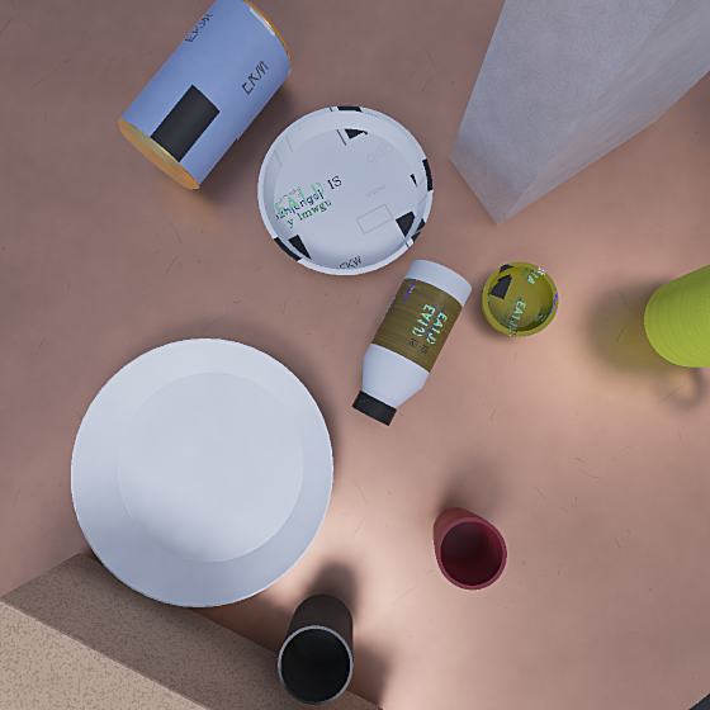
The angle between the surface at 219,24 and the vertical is 85°.
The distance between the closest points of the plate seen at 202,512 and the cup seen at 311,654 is 3 centimeters.
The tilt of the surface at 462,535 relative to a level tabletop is 0°.
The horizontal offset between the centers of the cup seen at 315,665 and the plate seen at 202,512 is 14 centimeters.
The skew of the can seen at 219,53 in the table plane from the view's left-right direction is 53°.
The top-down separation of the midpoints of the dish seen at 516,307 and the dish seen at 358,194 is 15 centimeters.
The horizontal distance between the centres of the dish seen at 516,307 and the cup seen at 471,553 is 18 centimeters.
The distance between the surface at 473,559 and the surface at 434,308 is 18 centimeters.
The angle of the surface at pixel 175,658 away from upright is 0°.
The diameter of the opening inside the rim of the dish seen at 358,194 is 12 centimeters.
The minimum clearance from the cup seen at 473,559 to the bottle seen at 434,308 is 7 centimeters.
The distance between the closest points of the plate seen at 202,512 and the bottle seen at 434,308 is 2 centimeters.
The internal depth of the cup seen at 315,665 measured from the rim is 4 centimeters.
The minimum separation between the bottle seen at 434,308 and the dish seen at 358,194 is 1 centimeter.
